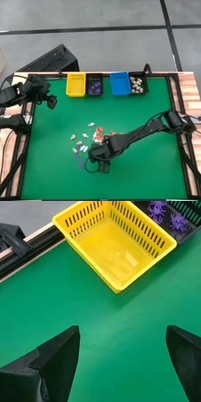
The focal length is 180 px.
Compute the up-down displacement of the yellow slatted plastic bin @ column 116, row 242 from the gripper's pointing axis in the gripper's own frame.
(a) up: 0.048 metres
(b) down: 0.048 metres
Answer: (a) up: 0.048 metres
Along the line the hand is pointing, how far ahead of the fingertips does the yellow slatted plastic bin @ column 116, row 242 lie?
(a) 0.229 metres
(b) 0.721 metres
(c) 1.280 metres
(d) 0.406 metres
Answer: (a) 0.229 metres
